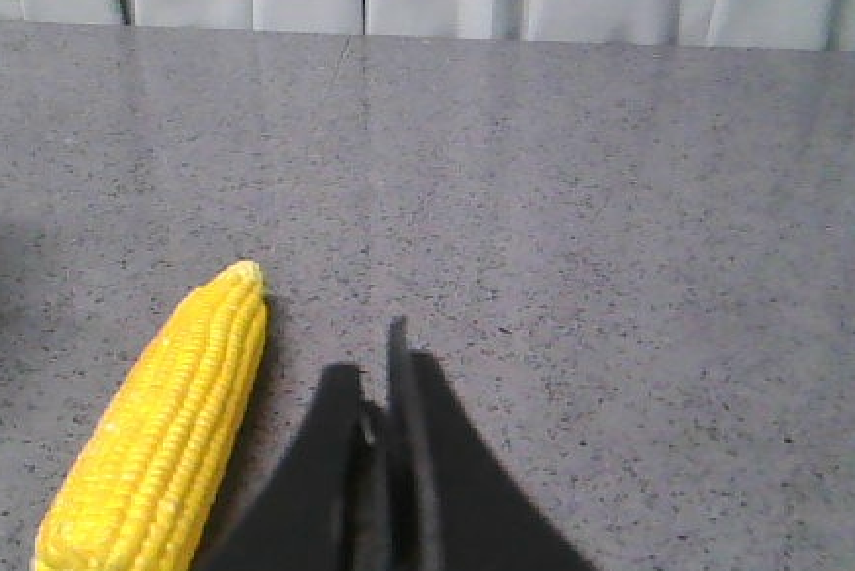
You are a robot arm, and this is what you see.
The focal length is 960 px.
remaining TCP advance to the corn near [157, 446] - 7 in.
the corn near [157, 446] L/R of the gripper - Left.
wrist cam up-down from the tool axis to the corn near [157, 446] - 5 in down.
